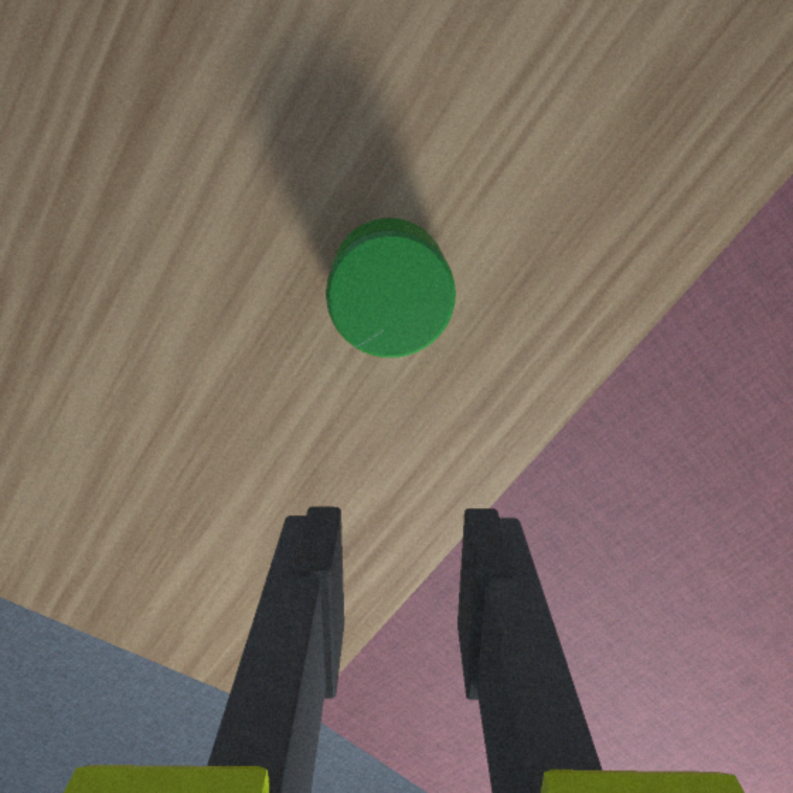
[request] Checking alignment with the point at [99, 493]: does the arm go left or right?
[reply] Easy: left.
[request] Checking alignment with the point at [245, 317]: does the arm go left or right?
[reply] Easy: left.
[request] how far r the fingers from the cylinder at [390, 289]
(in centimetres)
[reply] Around 7.8 centimetres, I'd say.
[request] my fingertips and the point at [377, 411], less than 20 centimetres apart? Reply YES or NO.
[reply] YES
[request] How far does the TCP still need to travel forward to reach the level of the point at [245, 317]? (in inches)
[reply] 3.7 inches.
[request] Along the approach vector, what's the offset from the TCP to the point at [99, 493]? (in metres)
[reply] Something like 0.095 metres.
